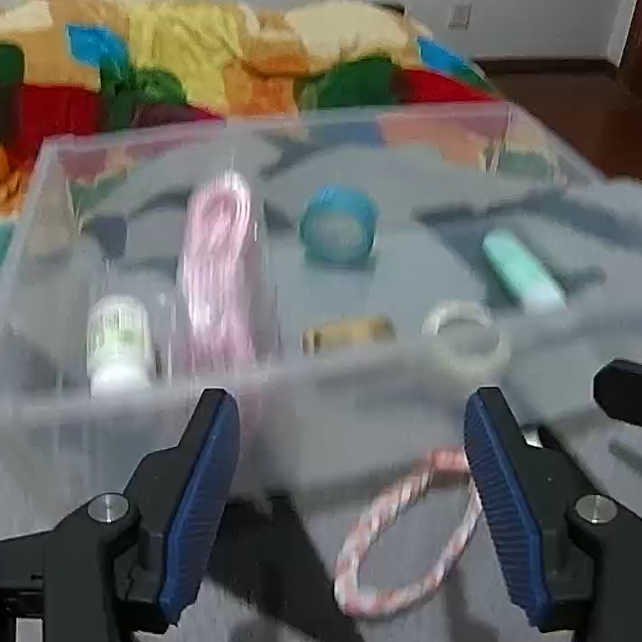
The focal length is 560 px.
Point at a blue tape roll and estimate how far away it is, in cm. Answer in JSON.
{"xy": [339, 222], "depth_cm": 27.6}
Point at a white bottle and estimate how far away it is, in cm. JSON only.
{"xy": [119, 342], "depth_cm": 20.1}
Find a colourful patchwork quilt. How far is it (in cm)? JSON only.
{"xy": [138, 76], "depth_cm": 68.4}
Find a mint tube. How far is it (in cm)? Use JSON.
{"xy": [522, 271], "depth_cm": 28.0}
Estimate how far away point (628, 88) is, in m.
2.190
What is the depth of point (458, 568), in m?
0.169
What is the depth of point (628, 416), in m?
0.141
